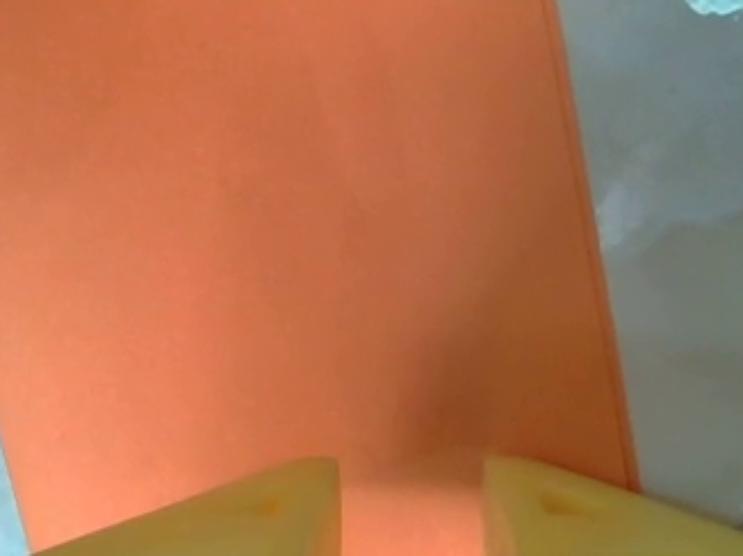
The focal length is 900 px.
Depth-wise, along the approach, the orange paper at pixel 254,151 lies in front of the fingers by 3 centimeters.
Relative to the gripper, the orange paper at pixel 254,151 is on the left.
